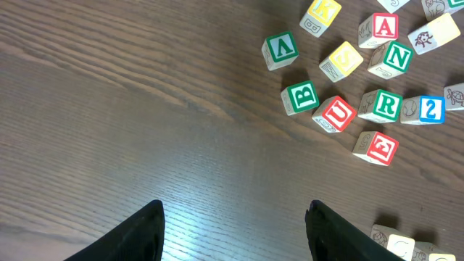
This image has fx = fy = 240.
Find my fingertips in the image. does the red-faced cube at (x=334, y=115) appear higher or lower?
Higher.
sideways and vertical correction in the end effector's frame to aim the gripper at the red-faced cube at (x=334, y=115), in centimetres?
Right by 11.1 centimeters; down by 2.6 centimeters.
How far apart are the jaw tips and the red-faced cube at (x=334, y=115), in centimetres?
20.4 centimeters.
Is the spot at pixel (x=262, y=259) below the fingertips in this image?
Yes.
